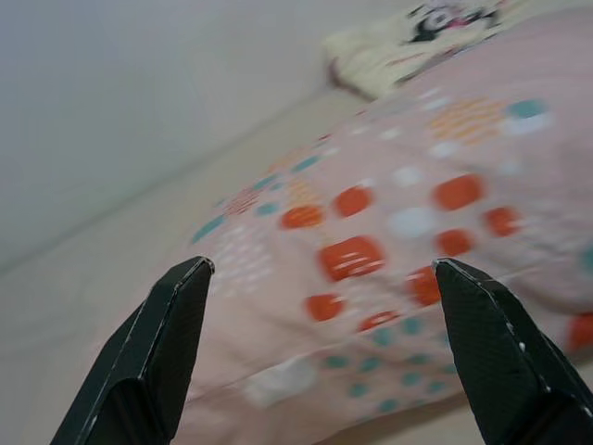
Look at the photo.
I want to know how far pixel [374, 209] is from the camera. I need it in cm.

Its depth is about 28.0 cm.

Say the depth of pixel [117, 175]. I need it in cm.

The camera is 86.0 cm from pixel [117, 175].

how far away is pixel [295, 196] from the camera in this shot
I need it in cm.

Roughly 31.9 cm.

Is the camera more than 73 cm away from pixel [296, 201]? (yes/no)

no

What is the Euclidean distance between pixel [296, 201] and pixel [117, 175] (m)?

The distance is about 0.690 m.

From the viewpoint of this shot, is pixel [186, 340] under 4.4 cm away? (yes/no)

no

